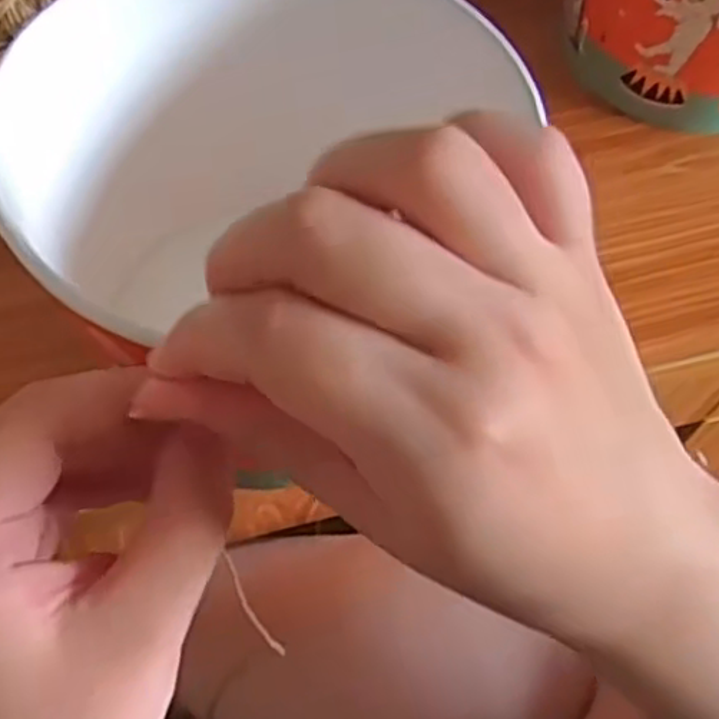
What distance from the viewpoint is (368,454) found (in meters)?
0.169

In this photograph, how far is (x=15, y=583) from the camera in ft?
0.665

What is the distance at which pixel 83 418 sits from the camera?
0.208 m

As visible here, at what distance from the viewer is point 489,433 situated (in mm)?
165

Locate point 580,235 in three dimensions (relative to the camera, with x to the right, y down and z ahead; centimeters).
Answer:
(4.8, -2.8, 19.6)

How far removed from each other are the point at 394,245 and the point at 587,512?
0.224ft

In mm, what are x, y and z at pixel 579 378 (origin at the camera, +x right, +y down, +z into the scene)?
(44, 3, 182)

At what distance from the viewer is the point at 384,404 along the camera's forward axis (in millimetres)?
166

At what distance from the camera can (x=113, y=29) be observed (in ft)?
0.950

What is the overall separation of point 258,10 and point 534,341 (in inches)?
7.86

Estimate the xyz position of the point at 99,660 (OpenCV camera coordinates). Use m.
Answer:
(-0.060, 0.068, 0.207)

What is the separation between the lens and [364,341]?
16.8 cm

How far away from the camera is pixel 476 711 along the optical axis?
0.438 m

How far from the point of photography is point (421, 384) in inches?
6.51
